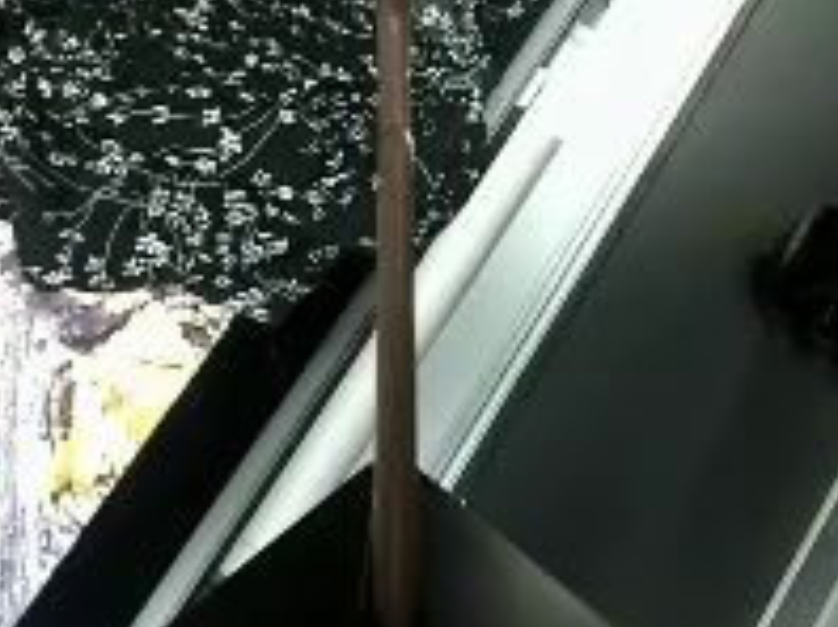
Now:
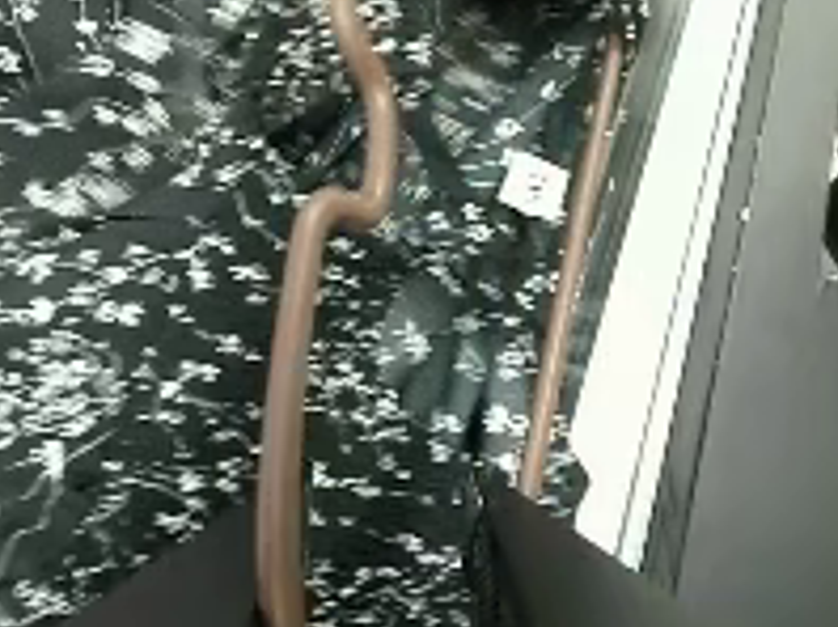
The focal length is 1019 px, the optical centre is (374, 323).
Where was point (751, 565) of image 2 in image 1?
[769, 110]
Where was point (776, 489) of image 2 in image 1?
[813, 55]
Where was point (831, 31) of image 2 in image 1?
out of view
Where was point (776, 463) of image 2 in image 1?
[819, 35]
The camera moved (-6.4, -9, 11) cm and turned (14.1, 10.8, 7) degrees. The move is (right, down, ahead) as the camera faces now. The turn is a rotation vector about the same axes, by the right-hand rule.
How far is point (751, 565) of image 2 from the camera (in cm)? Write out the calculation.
Match in image 1: (769, 110)
Lens distortion: small
Without the rotation = (769, 110) rotated by (-14.1, -10.8, -7) degrees = (542, 336)
Disparity in y = 336 - 565 = -229 px
Pixels from centre = 336 - 323 = 13 px
Depth = (focal length · move down - pixels from centre · move ahead) / disparity = (1019 · (-9) - 13 · 11) / (-229) = (-9171 - 143) / (-229) = -9314 / (-229) = 40.7 cm
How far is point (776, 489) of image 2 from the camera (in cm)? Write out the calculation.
Match in image 1: (813, 55)
Lens distortion: small
Without the rotation = (813, 55) rotated by (-14.1, -10.8, -7) degrees = (571, 284)
Disparity in x = 571 - 776 = -205 px
Pixels from centre = 571 - 374 = 197 px
Depth = (focal length · move right - pixels from centre · move ahead) / disparity = (1019 · (-6.4) - 197 · 11) / (-205) = (-6521.6 - 2167) / (-205) = -8688.6 / (-205) = 42.4 cm
